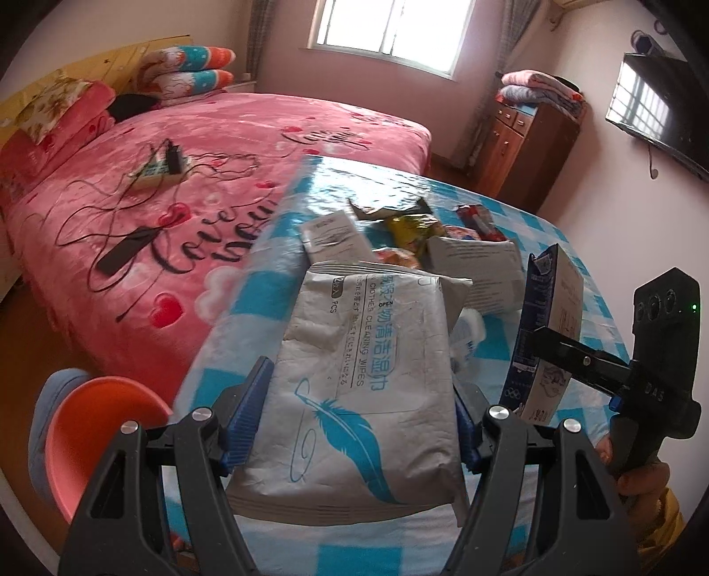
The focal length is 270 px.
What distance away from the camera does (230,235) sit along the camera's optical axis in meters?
0.438

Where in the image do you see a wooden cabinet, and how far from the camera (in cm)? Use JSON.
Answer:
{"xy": [527, 147], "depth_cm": 115.4}

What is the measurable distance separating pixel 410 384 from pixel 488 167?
212.3 centimetres

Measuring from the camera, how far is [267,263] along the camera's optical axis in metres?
0.275

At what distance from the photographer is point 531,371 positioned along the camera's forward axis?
0.444 feet

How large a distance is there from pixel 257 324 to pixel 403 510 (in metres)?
0.190

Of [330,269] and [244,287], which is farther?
[244,287]

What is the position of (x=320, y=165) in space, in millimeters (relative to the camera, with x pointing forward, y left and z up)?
(457, 54, 225)

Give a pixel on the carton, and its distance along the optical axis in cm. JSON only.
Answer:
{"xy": [562, 304], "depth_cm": 14.4}

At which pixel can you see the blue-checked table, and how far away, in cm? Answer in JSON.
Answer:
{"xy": [499, 208], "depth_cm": 49.5}

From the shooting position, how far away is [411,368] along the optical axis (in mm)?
92

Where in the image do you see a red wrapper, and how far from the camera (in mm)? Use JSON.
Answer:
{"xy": [478, 216], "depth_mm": 371}

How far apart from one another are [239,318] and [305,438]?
170mm

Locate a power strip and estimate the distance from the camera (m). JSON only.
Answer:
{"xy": [158, 173], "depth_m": 0.519}

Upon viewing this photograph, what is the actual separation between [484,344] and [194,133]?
3.654ft

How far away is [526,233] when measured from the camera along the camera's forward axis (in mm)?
449

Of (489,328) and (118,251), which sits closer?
(489,328)

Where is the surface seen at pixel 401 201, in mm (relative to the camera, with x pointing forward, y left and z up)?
(414, -82, 140)

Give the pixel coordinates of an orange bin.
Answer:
(101, 425)

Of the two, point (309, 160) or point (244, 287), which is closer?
point (244, 287)

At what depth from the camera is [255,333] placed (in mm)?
216

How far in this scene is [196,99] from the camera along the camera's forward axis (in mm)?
1315

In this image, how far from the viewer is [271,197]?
534 millimetres
